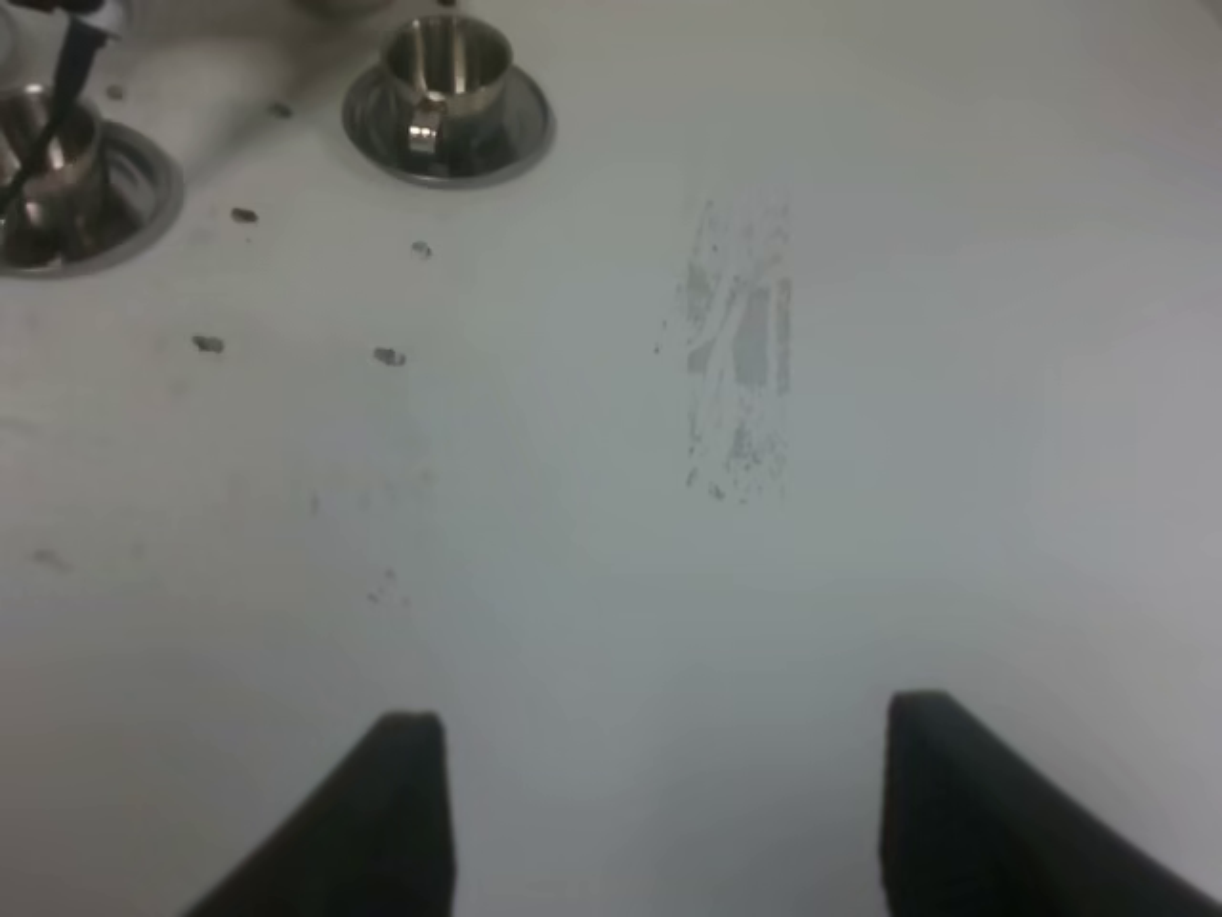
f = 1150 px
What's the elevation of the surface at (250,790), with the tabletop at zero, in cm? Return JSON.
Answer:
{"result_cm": 0.0}
